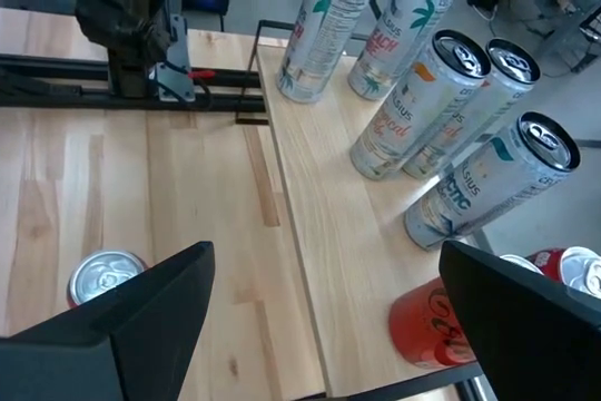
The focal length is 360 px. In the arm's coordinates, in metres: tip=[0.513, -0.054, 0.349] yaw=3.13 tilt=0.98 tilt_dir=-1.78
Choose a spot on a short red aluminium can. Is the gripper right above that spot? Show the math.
Short red aluminium can: at (574, 266)
Spot straight below the gripper: (223, 387)
Error right in the image ≈ 0.212 m
Error up in the image ≈ 0.054 m
Image right, in the arm's axes = (cos(yaw), sin(yaw)) = (cos(3.13), sin(3.13)) = (-1.000, 0.012)
Image up, in the arm's axes = (-sin(yaw), cos(yaw)) = (-0.012, -1.000)
Move = error right * image right + error up * image up = 0.212 * (-1.000, 0.012) + 0.054 * (-0.012, -1.000) = (-0.213, -0.051) m
Target = tip + move = (0.513, -0.054) + (-0.213, -0.051) = (0.300, -0.105) m
Distance to move = sqrt((-0.213)^2 + (-0.051)^2) = 0.219 m
Lined up (within 0.02 m)? 0.219 >= 0.02, so no
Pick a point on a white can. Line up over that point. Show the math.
White can: at (443, 78)
Spot straight below the gripper: (223, 387)
Error right in the image ≈ 0.116 m
Error up in the image ≈ 0.185 m
Image right, in the arm's axes = (cos(yaw), sin(yaw)) = (cos(3.13), sin(3.13)) = (-1.000, 0.012)
Image up, in the arm's axes = (-sin(yaw), cos(yaw)) = (-0.012, -1.000)
Move = error right * image right + error up * image up = 0.116 * (-1.000, 0.012) + 0.185 * (-0.012, -1.000) = (-0.118, -0.184) m
Target = tip + move = (0.513, -0.054) + (-0.118, -0.184) = (0.395, -0.238) m
Distance to move = sqrt((-0.118)^2 + (-0.184)^2) = 0.219 m
Lined up already (within 0.02 m)? 0.219 >= 0.02, so no
